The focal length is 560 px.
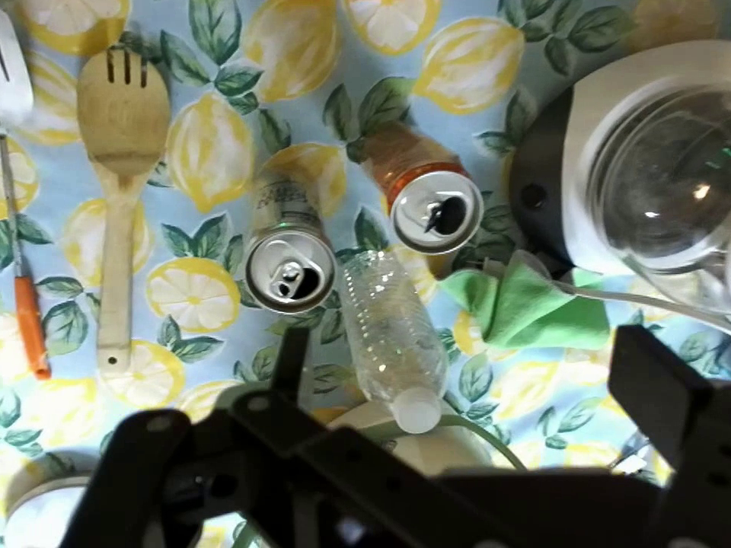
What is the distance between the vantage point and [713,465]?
8.8cm

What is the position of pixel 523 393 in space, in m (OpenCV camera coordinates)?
(0.166, 0.126, 0.587)

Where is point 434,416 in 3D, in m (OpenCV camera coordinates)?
(0.041, 0.086, 0.335)

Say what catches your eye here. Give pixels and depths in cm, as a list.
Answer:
- orange can (429,202): 32.6 cm
- silver can (291,266): 32.5 cm
- green cloth (531,304): 47.9 cm
- spatula (6,183): 42.7 cm
- wooden fork (120,152): 42.0 cm

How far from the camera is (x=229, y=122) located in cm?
43.0

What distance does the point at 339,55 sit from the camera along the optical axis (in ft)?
1.384

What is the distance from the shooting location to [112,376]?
511 millimetres

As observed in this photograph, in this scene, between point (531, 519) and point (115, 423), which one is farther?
point (115, 423)

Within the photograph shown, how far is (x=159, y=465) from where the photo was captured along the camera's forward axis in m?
0.094

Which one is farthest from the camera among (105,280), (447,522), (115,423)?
(115,423)

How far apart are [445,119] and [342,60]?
0.311 feet

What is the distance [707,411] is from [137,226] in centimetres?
43.4

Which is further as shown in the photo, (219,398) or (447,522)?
(219,398)

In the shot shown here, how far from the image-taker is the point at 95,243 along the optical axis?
0.456m

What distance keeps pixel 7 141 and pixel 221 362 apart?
0.249m

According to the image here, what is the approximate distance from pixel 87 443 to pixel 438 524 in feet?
1.837

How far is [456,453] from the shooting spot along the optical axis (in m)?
0.454

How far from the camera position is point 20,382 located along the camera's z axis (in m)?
0.502
